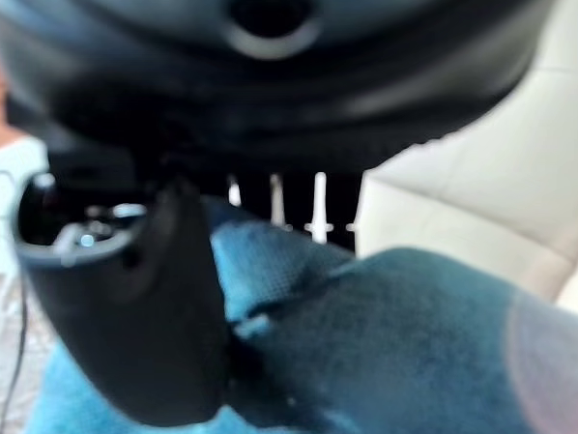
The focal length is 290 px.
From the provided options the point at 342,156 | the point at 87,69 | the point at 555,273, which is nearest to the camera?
the point at 87,69

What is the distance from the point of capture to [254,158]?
0.068 m

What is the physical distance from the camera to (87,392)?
0.334 feet

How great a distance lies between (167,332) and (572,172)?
1.393ft

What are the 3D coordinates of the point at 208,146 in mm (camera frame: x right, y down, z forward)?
(-17, -15, 62)

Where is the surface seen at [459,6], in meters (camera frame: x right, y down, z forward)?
(0.024, -0.030, 0.042)

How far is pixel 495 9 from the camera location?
0.137ft

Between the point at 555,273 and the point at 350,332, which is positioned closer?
the point at 350,332

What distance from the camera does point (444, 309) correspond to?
0.281ft

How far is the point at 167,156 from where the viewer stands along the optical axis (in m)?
0.064

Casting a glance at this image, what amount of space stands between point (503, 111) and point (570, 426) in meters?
0.373

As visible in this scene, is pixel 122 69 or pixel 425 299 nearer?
pixel 122 69

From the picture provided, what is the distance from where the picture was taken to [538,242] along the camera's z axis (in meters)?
0.313

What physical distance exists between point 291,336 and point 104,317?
0.145 ft

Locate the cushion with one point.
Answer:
(390, 354)

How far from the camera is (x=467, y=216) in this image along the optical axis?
342mm

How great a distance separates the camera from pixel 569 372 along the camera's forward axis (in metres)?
0.077

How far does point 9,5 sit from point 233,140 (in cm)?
3.9
